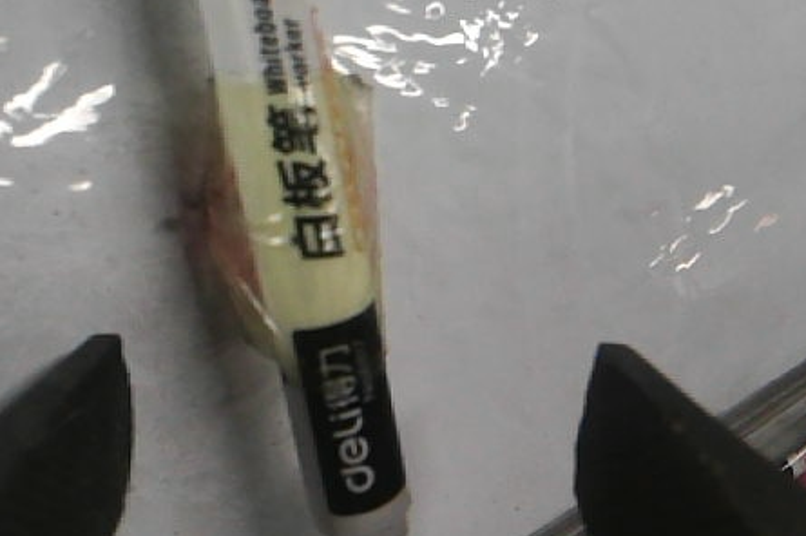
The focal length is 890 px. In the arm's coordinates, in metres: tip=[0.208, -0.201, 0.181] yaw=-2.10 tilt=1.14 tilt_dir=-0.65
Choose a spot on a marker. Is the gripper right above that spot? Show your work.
Marker: at (292, 149)
Spot straight below the gripper: (291, 512)
Gap right in the image ≈ -0.016 m
Gap up in the image ≈ 0.020 m
Image right, in the arm's axes = (cos(yaw), sin(yaw)) = (cos(-2.10), sin(-2.10)) = (-0.505, -0.863)
Image up, in the arm's axes = (-sin(yaw), cos(yaw)) = (0.863, -0.505)
Move = gap right × image right + gap up × image up = -0.016 × (-0.505, -0.863) + 0.020 × (0.863, -0.505) = (0.025, 0.004) m
New position = tip + move = (0.208, -0.201) + (0.025, 0.004) = (0.233, -0.197) m
Distance to move = √(0.025² + 0.004²) = 0.025 m
Lined up (within 0.02 m)? 0.025 ≥ 0.02, so no
